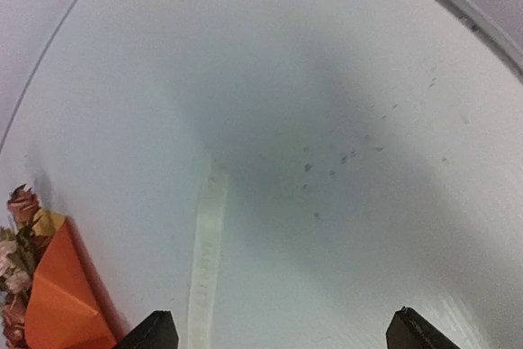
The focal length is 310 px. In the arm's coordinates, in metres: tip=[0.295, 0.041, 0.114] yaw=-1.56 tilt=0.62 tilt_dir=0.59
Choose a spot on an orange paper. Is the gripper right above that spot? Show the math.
Orange paper: pixel (68, 335)
Where the gripper would land: (348, 253)
Offset right in the image ≈ -0.283 m
Offset up in the image ≈ -0.119 m
Image right, in the arm's axes = (cos(yaw), sin(yaw)) = (cos(-1.56), sin(-1.56)) = (0.011, -1.000)
Image up, in the arm's axes = (-sin(yaw), cos(yaw)) = (1.000, 0.011)
Move = offset right × image right + offset up × image up = -0.283 × (0.011, -1.000) + (-0.119) × (1.000, 0.011) = (-0.122, 0.282) m
Target = tip + move = (0.295, 0.041) + (-0.122, 0.282) = (0.173, 0.323) m
Distance to move = √((-0.122)² + 0.282²) = 0.307 m
Lined up (within 0.02 m)? 0.307 ≥ 0.02, so no
